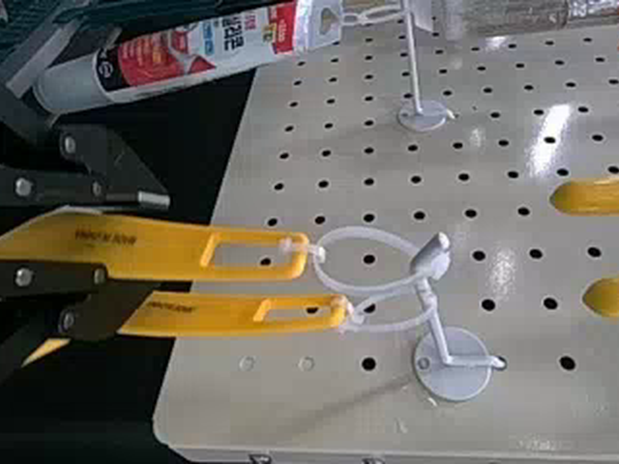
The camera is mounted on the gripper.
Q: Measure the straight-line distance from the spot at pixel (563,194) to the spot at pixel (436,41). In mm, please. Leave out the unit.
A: 270
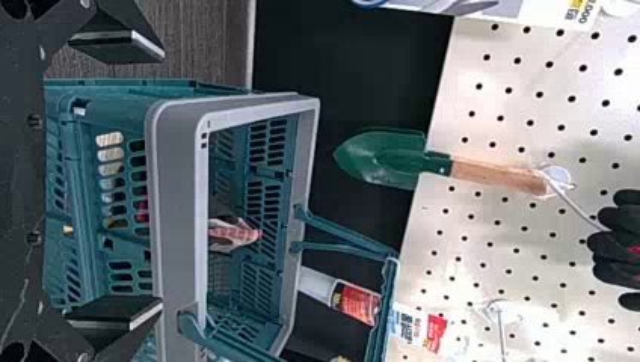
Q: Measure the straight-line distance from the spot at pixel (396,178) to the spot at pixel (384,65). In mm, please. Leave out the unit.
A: 161
